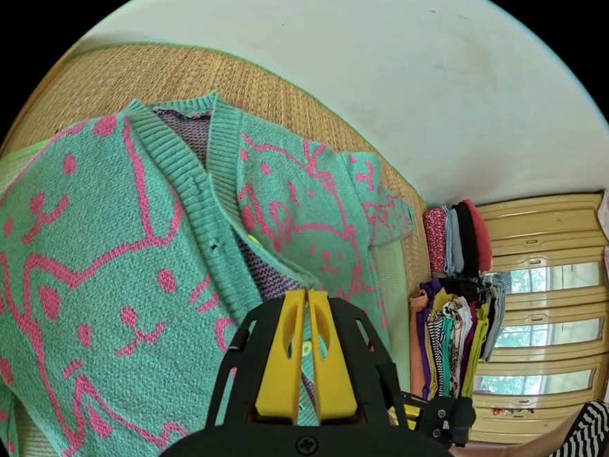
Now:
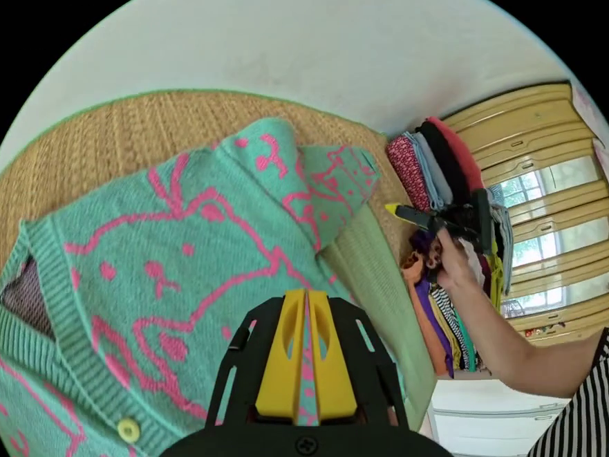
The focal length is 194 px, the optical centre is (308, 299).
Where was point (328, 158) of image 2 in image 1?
[386, 198]
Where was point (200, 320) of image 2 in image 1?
[303, 231]
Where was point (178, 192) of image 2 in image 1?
[314, 162]
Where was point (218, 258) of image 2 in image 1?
[323, 209]
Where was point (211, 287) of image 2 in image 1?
[314, 220]
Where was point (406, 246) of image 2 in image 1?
[416, 286]
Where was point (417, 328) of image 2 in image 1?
[408, 349]
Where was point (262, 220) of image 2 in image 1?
[350, 206]
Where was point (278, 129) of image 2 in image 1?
[375, 163]
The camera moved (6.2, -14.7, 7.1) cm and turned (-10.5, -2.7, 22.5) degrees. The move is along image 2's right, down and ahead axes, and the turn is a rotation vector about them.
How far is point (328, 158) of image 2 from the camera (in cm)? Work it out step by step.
Match in image 1: (386, 198)
Lens distortion: too large to triangulate
Depth by eye ≈ 33.5 cm
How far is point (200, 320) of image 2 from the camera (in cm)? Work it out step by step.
Match in image 1: (303, 231)
Lens distortion: too large to triangulate
Depth by eye ≈ 16.4 cm
